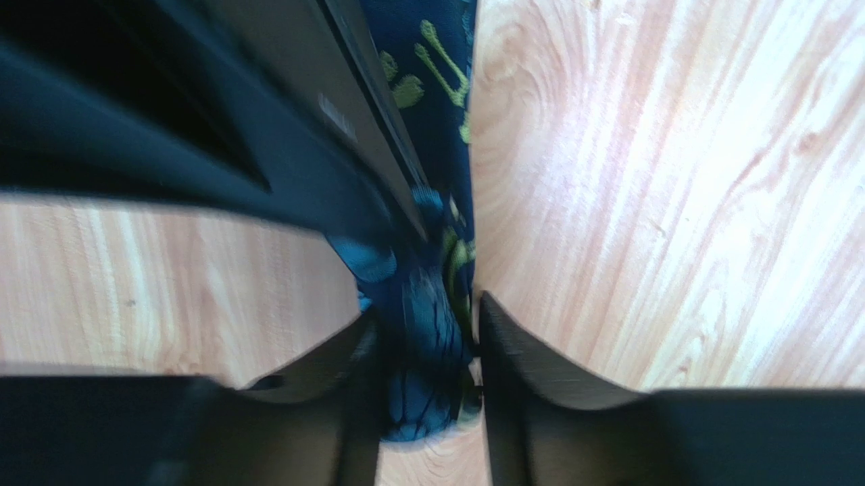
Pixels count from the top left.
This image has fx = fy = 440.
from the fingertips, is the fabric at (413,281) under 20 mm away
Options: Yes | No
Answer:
No
